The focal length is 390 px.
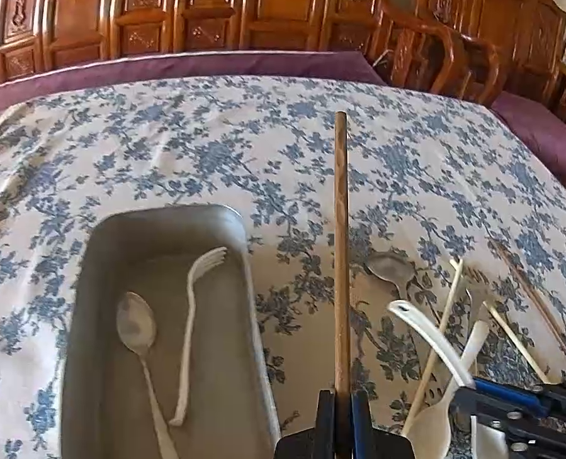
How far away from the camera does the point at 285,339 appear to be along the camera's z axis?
0.280 meters

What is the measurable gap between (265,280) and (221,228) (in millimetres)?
57

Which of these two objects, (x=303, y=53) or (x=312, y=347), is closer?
(x=312, y=347)

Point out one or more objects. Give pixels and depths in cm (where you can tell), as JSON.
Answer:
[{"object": "white plastic fork", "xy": [190, 332], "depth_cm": 26.2}, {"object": "long brown wooden chopstick", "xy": [340, 283]}, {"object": "steel spoon", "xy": [143, 344], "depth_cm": 25.8}, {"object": "grey rectangular metal tray", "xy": [82, 381], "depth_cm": 20.8}]

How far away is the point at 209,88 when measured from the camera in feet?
2.071

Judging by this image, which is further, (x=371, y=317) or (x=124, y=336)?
(x=371, y=317)

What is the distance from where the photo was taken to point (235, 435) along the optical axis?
22.1 cm

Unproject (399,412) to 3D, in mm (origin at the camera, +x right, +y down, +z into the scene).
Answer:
(80, 126, 239)

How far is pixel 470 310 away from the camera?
31.3 centimetres

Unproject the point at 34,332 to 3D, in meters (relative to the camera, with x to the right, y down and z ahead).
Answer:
(-0.209, 0.071, 0.265)

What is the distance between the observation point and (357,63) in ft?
3.819

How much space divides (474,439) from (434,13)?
4.702 ft

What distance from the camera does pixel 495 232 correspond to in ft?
1.337

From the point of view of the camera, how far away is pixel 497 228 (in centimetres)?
41.5

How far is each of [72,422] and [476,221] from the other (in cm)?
44.3

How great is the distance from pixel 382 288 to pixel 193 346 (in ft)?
0.544

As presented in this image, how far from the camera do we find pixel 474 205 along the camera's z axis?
1.452 ft

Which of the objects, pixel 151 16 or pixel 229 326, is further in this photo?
pixel 151 16
